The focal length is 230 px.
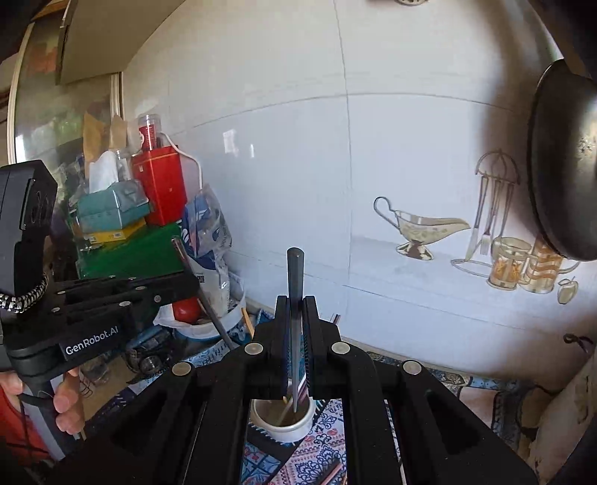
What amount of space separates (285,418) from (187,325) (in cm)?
26.0

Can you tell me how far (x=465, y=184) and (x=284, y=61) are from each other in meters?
0.303

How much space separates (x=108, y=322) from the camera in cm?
8.0

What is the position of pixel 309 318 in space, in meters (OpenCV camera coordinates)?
(0.008, 0.031, 0.098)

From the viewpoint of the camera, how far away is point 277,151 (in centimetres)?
34.5

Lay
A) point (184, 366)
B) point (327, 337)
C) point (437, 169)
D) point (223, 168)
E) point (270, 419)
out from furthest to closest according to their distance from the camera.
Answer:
1. point (223, 168)
2. point (270, 419)
3. point (437, 169)
4. point (327, 337)
5. point (184, 366)

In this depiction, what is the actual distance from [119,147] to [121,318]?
807mm

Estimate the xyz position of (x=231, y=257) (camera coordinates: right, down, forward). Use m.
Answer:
(-0.143, 0.027, 0.539)

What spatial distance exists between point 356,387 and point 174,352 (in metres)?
0.497

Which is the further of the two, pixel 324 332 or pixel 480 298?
pixel 480 298

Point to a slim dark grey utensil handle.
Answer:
[294,276]

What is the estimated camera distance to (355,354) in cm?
7.2

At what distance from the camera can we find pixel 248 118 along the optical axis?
0.344 metres

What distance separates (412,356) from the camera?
355mm

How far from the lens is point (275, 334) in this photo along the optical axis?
0.289 feet

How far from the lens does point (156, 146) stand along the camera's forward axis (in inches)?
18.92

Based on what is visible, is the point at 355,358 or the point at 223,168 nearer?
the point at 355,358

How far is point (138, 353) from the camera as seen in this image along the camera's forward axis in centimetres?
37.4
